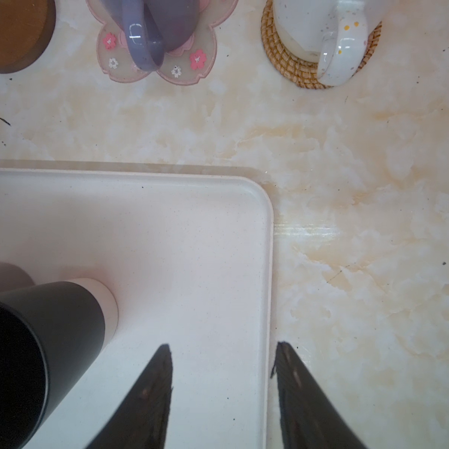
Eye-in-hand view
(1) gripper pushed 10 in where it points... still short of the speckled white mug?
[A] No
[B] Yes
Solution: [A] No
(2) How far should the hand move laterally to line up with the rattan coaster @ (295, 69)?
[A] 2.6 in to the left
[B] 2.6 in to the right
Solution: [B] 2.6 in to the right
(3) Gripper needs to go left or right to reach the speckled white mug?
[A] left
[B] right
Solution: [B] right
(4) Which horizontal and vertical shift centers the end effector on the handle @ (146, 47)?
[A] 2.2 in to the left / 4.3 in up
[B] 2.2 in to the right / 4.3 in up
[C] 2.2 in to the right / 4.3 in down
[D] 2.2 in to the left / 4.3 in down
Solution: [A] 2.2 in to the left / 4.3 in up
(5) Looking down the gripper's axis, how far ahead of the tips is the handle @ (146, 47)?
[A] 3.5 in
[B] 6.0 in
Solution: [B] 6.0 in
